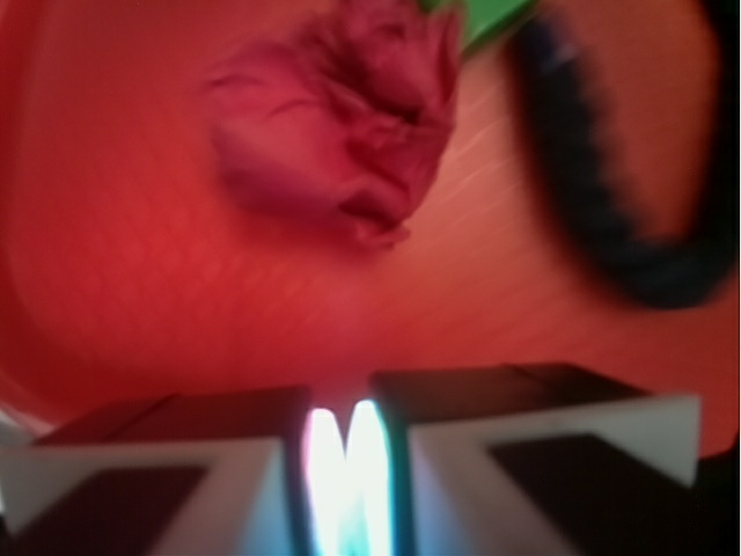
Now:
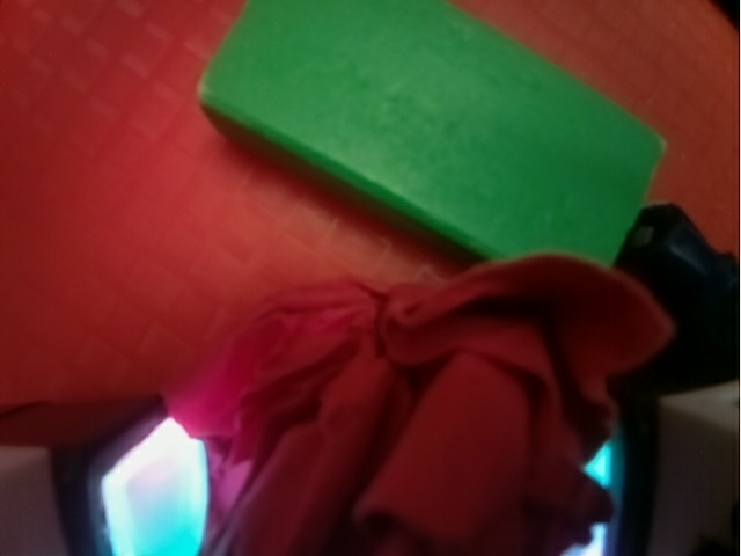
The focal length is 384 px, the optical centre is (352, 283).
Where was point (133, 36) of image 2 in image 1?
out of view
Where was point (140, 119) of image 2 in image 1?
out of view
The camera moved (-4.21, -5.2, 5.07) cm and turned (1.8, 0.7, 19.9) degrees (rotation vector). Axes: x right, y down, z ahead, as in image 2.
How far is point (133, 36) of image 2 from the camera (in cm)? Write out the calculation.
Match in image 1: out of view, so can't triangulate
Depth by eye ≈ 6.2 cm
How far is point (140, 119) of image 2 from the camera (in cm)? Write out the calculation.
Match in image 1: out of view, so can't triangulate
Depth by eye ≈ 6.2 cm
